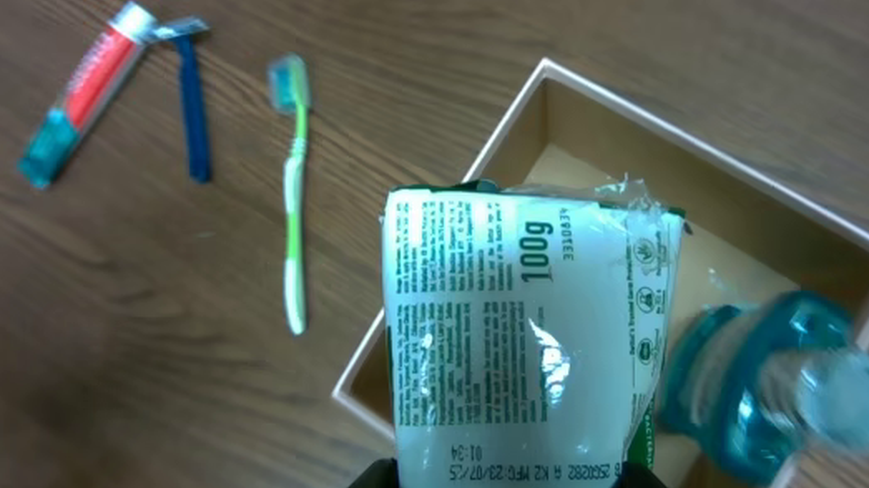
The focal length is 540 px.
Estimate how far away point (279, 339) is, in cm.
35.8
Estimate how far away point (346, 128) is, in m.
0.367
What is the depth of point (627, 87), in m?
0.350
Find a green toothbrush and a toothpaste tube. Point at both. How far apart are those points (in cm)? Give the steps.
Green toothbrush: at (288, 82), depth ≈ 36.5 cm
Toothpaste tube: at (115, 53), depth ≈ 37.0 cm
Offset across the image ≈ 12.4 cm
Depth offset = 37.0 − 36.5 = 0.5 cm
Total distance = √(offset across the image² + depth offset²) = √(12.4² + 0.5²) = 12.4 cm
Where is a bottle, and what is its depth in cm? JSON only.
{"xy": [776, 389], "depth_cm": 18.0}
